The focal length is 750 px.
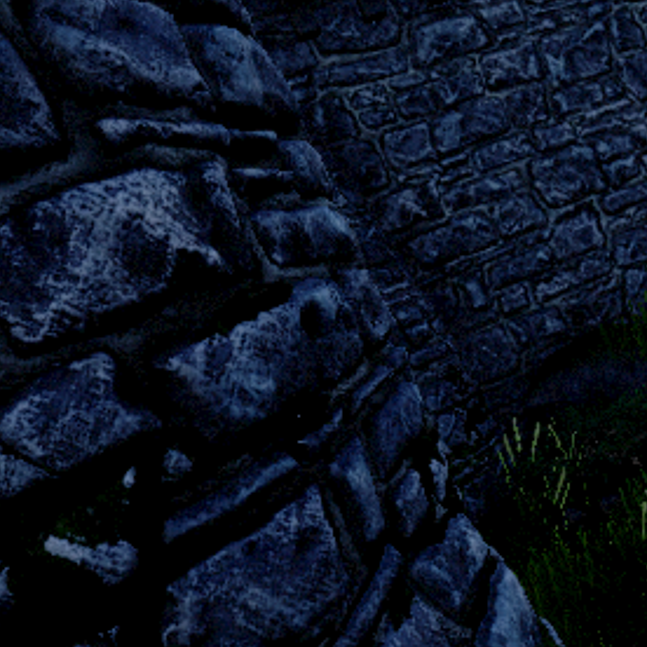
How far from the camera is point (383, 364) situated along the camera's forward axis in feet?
12.9

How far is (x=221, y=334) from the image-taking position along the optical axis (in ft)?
8.41

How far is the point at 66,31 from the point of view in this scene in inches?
100

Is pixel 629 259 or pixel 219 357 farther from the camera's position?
pixel 629 259

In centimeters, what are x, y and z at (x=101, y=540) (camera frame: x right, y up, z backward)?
(-64, -65, -223)

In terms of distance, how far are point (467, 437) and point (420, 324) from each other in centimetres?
154

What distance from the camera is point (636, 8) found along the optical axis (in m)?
11.8

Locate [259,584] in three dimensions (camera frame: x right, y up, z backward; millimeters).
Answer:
(-198, -857, -2393)

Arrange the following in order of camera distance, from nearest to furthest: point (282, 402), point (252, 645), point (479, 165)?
point (252, 645)
point (282, 402)
point (479, 165)

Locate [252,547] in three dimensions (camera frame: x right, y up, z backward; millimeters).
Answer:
(-222, -743, -2429)

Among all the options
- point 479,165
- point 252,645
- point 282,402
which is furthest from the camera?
point 479,165

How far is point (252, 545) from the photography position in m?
2.43

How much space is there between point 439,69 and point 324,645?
1003 centimetres

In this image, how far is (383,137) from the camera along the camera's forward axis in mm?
10909

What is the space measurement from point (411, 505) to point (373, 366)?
0.72 meters

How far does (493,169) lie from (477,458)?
14.8ft

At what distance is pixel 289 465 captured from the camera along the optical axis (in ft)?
8.37

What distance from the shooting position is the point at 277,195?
3.49 m

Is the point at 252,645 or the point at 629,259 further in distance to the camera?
the point at 629,259

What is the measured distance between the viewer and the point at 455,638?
3.25 meters

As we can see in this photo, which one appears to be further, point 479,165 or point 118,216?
point 479,165

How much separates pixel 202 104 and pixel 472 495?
6797 mm

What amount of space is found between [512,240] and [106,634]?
979cm
